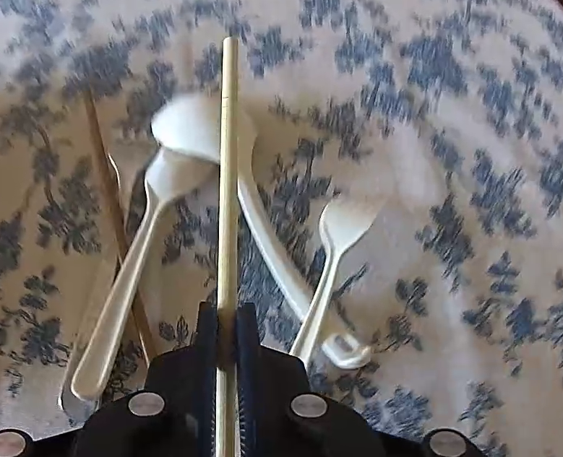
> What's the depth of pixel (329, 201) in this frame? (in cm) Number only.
22.4
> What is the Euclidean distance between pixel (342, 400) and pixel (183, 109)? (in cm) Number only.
16.0
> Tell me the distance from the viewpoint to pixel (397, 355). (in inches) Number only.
7.3
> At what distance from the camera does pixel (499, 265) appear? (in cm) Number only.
21.0
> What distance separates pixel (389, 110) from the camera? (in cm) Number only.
25.7
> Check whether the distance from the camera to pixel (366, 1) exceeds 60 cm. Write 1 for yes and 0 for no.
0
